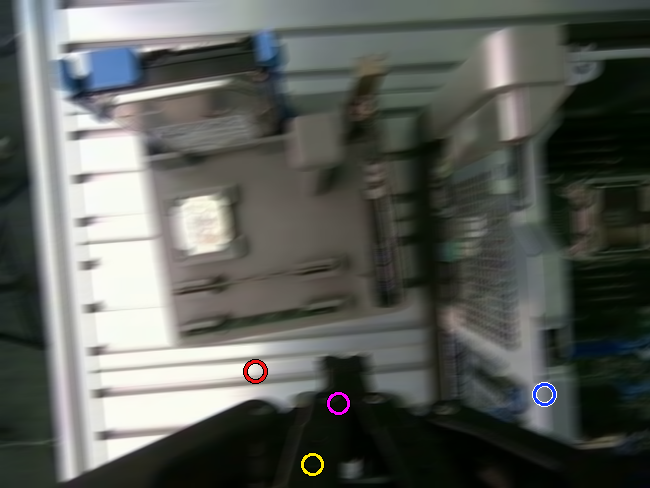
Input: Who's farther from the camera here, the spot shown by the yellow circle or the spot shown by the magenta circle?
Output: The spot shown by the magenta circle.
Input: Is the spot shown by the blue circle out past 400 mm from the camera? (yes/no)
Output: No.
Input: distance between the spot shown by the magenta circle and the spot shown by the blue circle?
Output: Roughly 157 mm.
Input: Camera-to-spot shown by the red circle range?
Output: Roughly 373 mm.
